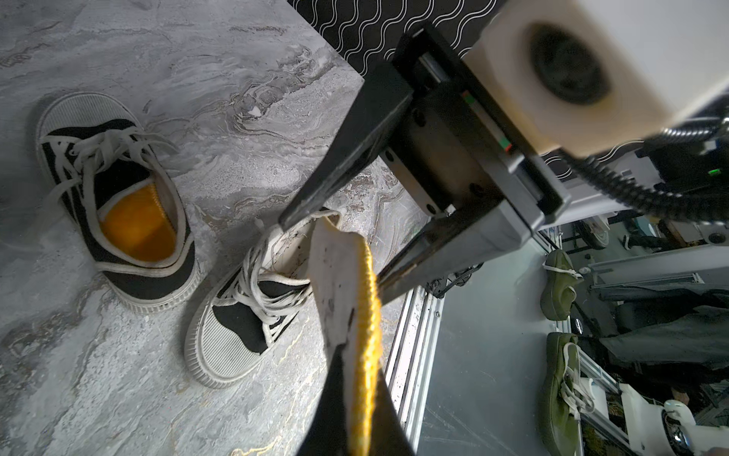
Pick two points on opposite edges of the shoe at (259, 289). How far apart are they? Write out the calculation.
Real size ≈ 9.0 cm
Edge pixels: (233, 269), (294, 317)
Size in the image = √((294 - 233)² + (317 - 269)²) = 78 px
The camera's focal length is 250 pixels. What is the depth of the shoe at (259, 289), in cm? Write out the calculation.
Depth = focal length · real size / size in the image = 250 · 9.0 / 78 = 28.8 cm
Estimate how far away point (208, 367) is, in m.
0.260
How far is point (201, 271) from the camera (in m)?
0.317
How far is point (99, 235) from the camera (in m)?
0.222
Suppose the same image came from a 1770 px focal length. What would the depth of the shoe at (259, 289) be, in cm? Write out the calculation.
Depth = focal length · real size / size in the image = 1770 · 9.0 / 78 = 204.2 cm
